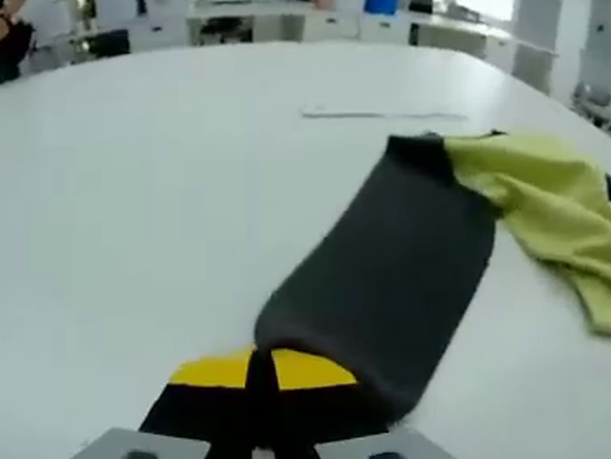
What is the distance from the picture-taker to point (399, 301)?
209 millimetres

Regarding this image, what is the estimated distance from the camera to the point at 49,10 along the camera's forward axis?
1486 mm

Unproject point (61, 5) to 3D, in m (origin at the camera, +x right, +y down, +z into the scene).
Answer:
(-1.562, -1.464, 1.493)

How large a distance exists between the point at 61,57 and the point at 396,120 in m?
2.678

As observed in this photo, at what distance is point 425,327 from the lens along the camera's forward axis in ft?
0.642

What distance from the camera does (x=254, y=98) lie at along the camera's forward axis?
511 millimetres

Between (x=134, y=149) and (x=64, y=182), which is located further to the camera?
(x=134, y=149)

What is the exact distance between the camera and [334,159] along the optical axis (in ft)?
1.213

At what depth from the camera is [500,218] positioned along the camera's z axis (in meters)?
0.297

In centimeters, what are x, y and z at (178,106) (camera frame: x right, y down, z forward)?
(-19.2, -18.8, 48.5)

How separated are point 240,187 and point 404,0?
12.743 feet

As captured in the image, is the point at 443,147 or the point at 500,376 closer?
the point at 500,376

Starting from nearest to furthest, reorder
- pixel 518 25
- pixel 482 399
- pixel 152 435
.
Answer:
pixel 152 435 < pixel 482 399 < pixel 518 25

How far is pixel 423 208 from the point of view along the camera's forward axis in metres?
0.289

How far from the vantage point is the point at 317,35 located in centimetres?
207.0

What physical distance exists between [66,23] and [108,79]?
176.2 cm

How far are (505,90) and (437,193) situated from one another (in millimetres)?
613

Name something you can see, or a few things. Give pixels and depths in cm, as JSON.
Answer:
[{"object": "white table", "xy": [82, 244], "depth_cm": 24.4}, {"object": "grey sleeve", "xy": [384, 276], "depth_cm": 22.5}, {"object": "broad white tabletop", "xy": [49, 227], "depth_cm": 25.4}]
